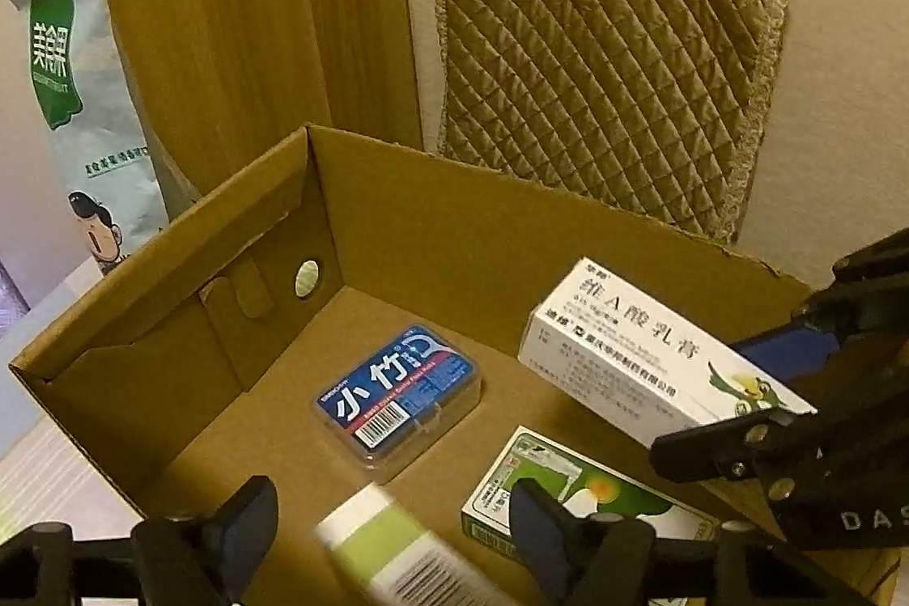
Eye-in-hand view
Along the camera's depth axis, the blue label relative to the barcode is farther.
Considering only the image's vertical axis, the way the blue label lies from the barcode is up.
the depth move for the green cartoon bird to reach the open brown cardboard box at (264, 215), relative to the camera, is farther
